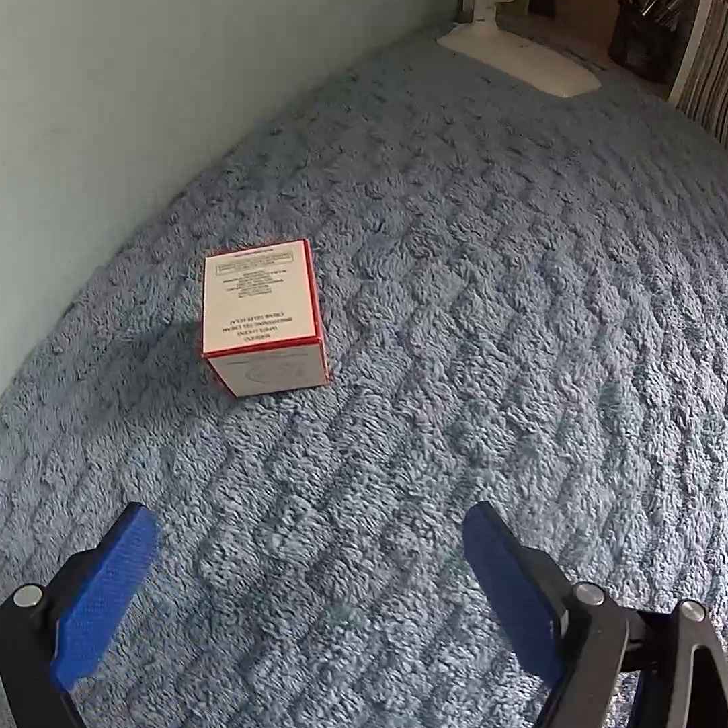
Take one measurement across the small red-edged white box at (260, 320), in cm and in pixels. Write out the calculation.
Physical span ≈ 4.2 cm
Edges: (202, 329), (319, 311)
Span in the image = √((319 − 202)² + (329 − 311)²) = 118 px
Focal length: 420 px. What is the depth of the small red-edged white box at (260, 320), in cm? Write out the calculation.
Depth = focal length × physical span / span in the image = 420 × 4.2 / 118 = 14.9 cm
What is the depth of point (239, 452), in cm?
18.1
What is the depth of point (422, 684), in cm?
13.1
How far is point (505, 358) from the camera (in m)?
0.167
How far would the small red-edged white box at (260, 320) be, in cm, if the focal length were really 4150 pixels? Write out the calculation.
Depth = focal length × physical span / span in the image = 4150 × 4.2 / 118 = 147.7 cm
